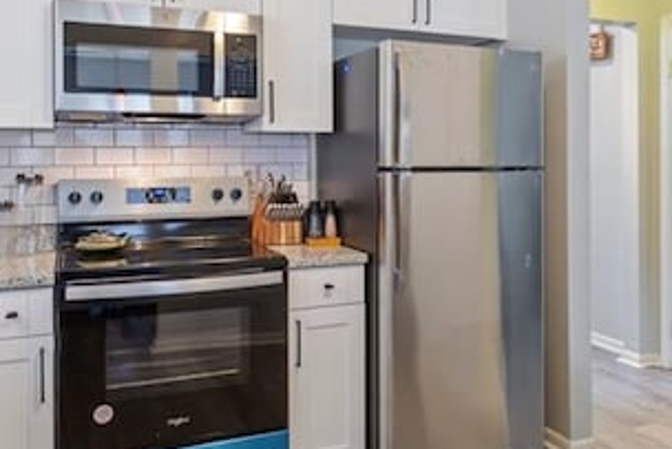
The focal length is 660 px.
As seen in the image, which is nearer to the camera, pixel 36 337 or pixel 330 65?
pixel 36 337

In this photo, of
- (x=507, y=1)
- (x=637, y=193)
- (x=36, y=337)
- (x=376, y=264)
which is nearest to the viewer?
(x=36, y=337)

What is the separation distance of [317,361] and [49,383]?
3.12ft

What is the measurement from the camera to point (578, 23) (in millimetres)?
2813

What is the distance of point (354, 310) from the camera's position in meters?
2.71

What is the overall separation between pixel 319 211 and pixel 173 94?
864 mm

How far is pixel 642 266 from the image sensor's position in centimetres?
410

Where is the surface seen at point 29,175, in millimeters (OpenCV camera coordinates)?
(-1244, -211, 2742)

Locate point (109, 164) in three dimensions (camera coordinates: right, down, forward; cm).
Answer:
(-96, -27, 283)

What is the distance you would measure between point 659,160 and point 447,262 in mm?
2109

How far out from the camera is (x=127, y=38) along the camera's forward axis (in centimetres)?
245

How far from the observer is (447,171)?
8.59 feet

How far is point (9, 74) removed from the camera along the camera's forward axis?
2.44 meters

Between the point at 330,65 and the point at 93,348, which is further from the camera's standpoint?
the point at 330,65

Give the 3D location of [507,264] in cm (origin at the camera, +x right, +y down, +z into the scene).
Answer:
(73, 16, 276)

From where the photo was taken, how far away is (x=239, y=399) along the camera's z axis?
2502mm

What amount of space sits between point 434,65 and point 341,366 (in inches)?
49.6

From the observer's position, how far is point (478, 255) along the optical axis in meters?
2.71

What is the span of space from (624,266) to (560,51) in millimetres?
1963

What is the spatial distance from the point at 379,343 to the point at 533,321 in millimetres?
703

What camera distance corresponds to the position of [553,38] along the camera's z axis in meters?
2.88

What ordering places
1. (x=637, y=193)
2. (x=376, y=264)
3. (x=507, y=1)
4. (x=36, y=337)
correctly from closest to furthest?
1. (x=36, y=337)
2. (x=376, y=264)
3. (x=507, y=1)
4. (x=637, y=193)

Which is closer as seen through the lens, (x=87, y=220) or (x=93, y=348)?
(x=93, y=348)
